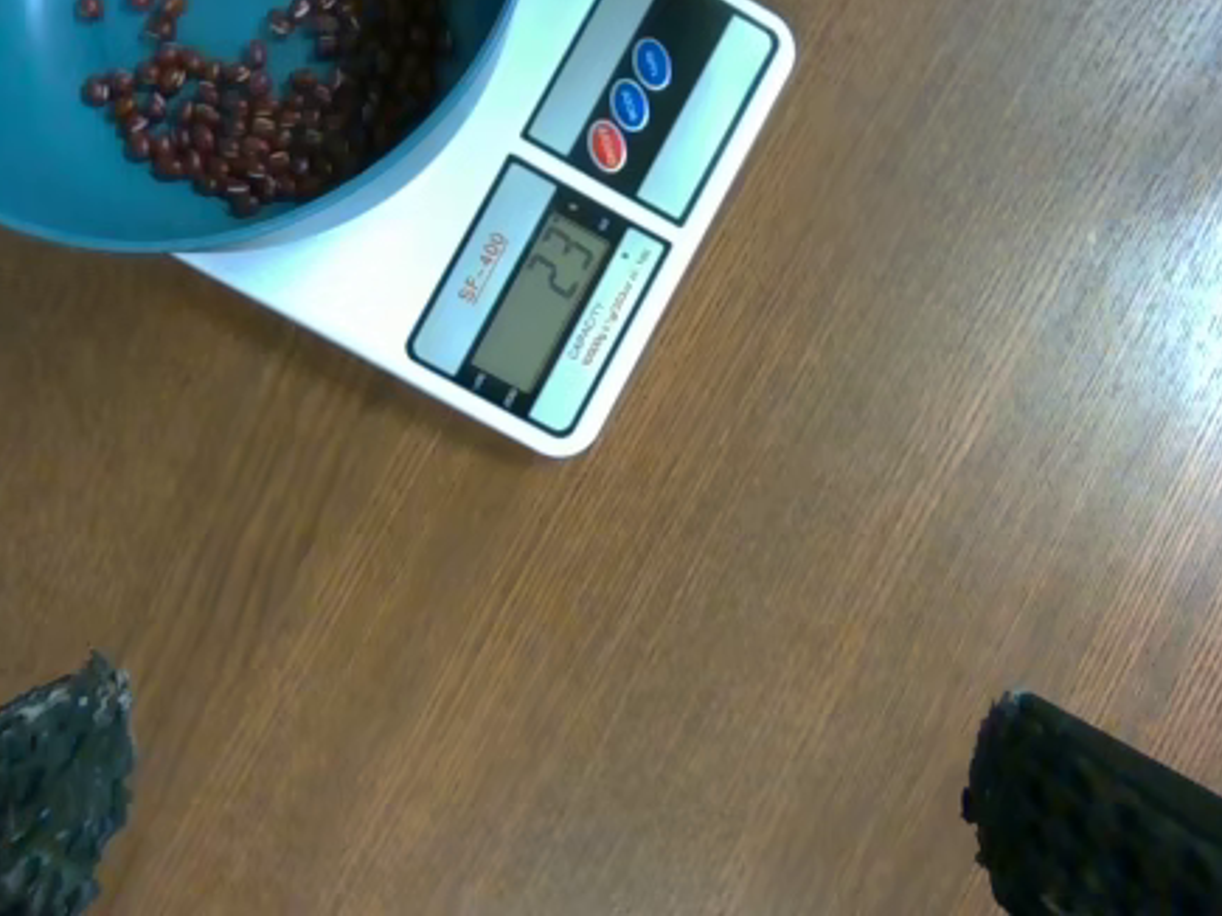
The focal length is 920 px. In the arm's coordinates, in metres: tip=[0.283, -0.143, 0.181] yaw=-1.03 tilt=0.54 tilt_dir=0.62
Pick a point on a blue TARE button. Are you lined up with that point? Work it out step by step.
Blue TARE button: at (650, 54)
Spot straight below the gripper: (594, 570)
Gap right in the image ≈ 0.018 m
Gap up in the image ≈ 0.157 m
Image right, in the arm's axes = (cos(yaw), sin(yaw)) = (cos(-1.03), sin(-1.03)) = (0.515, -0.857)
Image up, in the arm's axes = (-sin(yaw), cos(yaw)) = (0.857, 0.515)
Move = gap right × image right + gap up × image up = 0.018 × (0.515, -0.857) + 0.157 × (0.857, 0.515) = (0.144, 0.065) m
New position = tip + move = (0.283, -0.143) + (0.144, 0.065) = (0.427, -0.078) m
Distance to move = √(0.144² + 0.065²) = 0.158 m
Lined up (within 0.02 m)? 0.158 ≥ 0.02, so no
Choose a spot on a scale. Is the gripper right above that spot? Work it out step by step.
Scale: at (493, 285)
Spot straight below the gripper: (594, 570)
Gap right in the image ≈ -0.029 m
Gap up in the image ≈ 0.086 m
Image right, in the arm's axes = (cos(yaw), sin(yaw)) = (cos(-1.03), sin(-1.03)) = (0.515, -0.857)
Image up, in the arm's axes = (-sin(yaw), cos(yaw)) = (0.857, 0.515)
Move = gap right × image right + gap up × image up = -0.029 × (0.515, -0.857) + 0.086 × (0.857, 0.515) = (0.059, 0.069) m
New position = tip + move = (0.283, -0.143) + (0.059, 0.069) = (0.342, -0.074) m
Distance to move = √(0.059² + 0.069²) = 0.091 m
Lined up (within 0.02 m)? 0.091 ≥ 0.02, so no
